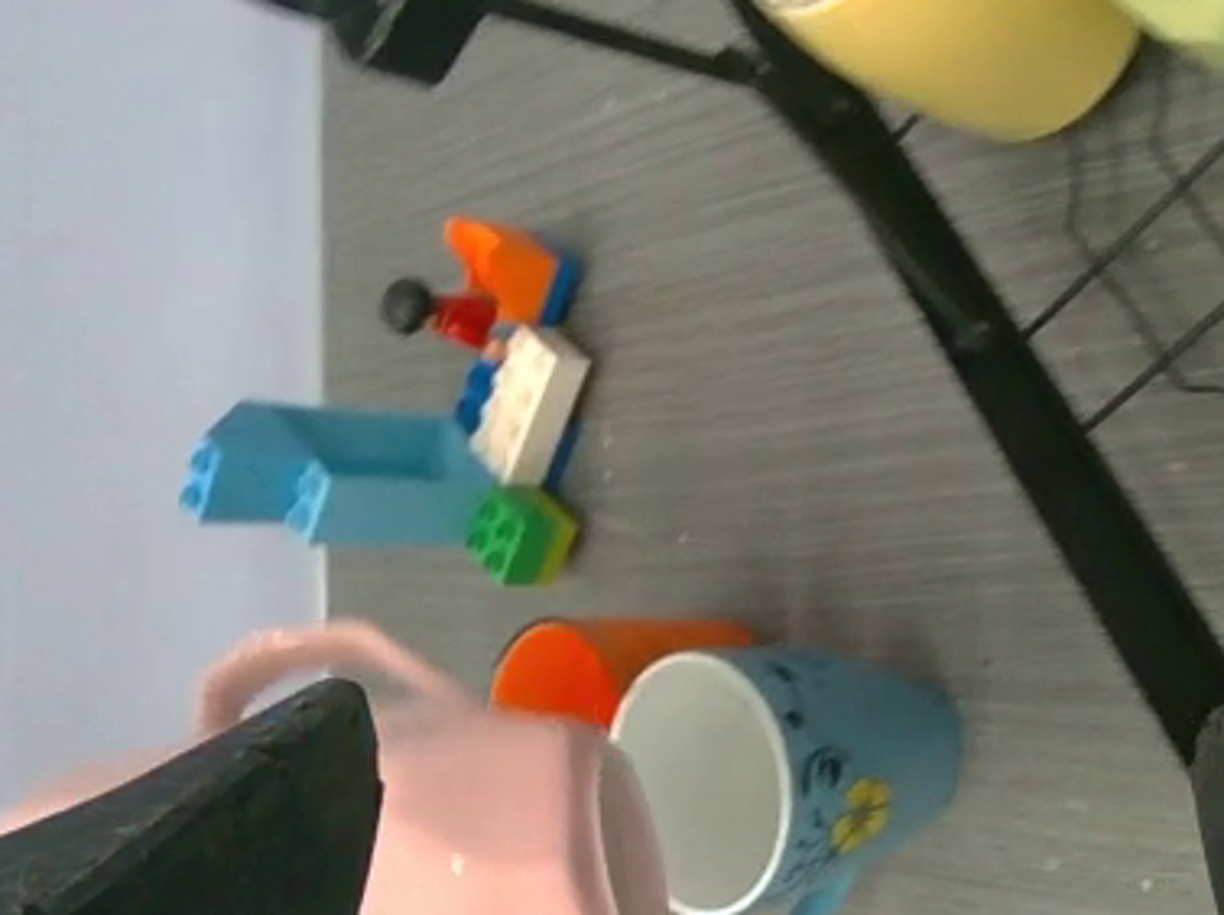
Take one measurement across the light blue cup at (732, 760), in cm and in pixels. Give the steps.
Real size ≈ 9.2 cm
Endpoints: (643, 673), (852, 877)
Apparent size = √((852 − 643)² + (877 − 673)²) = 292 px
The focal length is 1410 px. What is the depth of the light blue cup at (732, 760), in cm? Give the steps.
Depth = focal length × real size / apparent size = 1410 × 9.2 / 292 = 44.4 cm
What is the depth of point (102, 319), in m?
0.779
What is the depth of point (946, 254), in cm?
43.9
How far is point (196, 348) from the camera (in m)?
0.819
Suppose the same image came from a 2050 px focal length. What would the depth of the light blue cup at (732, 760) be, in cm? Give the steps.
Depth = focal length × real size / apparent size = 2050 × 9.2 / 292 = 64.6 cm
